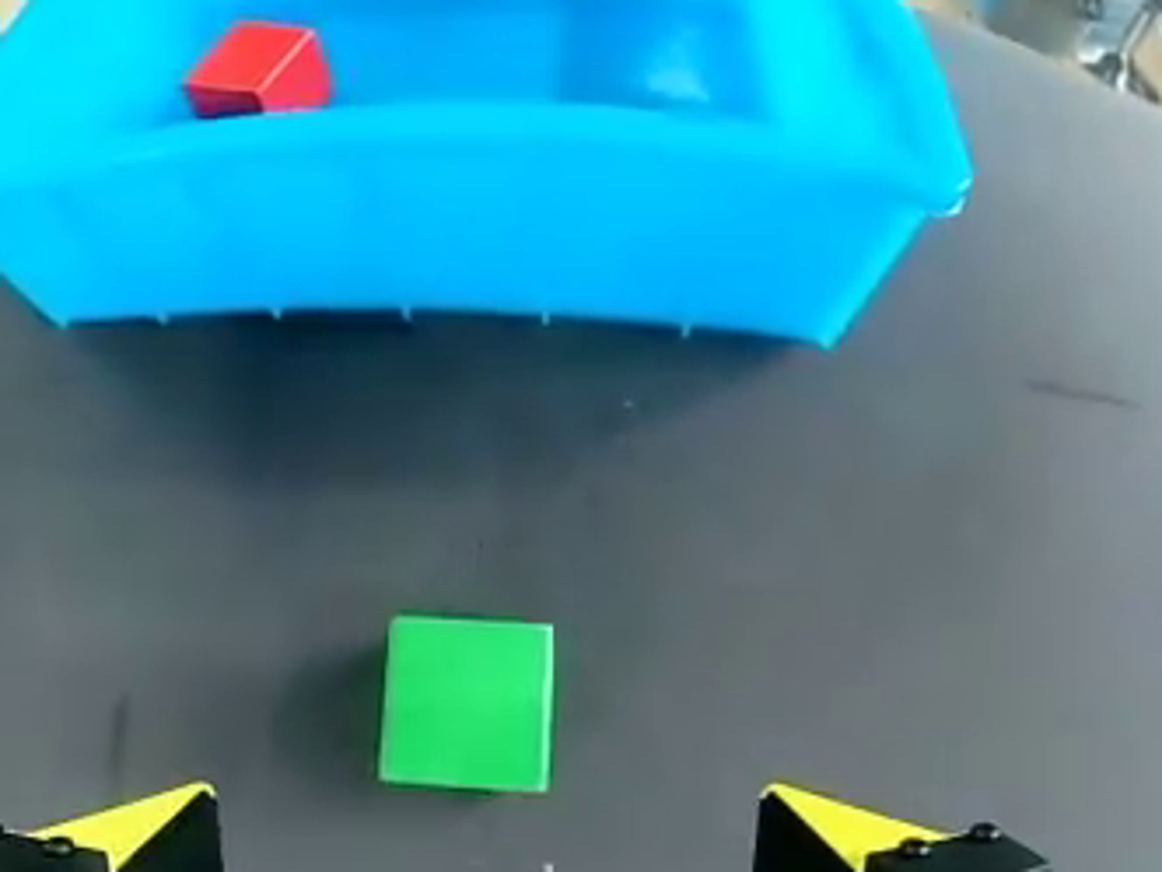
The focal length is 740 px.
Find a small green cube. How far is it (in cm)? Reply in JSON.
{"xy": [463, 681], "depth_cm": 13.0}
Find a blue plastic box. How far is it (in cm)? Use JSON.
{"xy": [642, 92], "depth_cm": 19.5}
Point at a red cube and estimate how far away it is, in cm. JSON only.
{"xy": [267, 68], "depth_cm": 16.6}
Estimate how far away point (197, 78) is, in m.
0.166
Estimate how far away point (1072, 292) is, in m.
0.179
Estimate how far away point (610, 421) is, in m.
0.171
